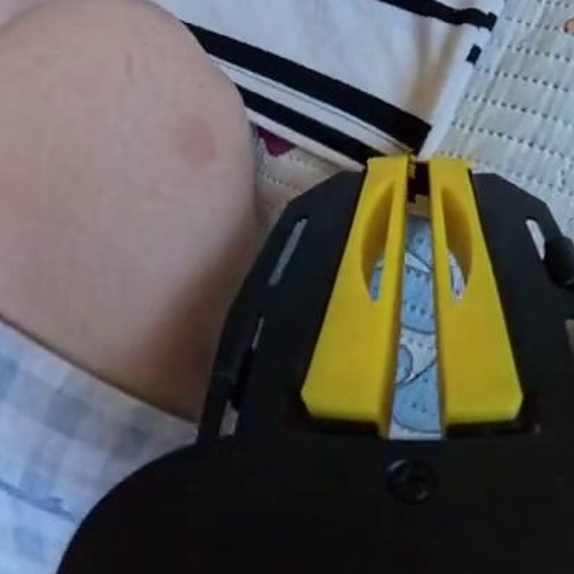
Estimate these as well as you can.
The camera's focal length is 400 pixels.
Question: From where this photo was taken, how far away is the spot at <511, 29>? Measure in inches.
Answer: 4.7 inches

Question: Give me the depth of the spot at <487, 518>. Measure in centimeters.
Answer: 4.6 centimeters

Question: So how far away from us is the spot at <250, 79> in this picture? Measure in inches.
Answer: 7.1 inches

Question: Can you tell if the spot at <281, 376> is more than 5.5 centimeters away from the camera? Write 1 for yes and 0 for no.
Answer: 1

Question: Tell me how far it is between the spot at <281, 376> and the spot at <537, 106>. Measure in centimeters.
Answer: 13.3 centimeters

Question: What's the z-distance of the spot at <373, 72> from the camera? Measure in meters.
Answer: 0.150 meters

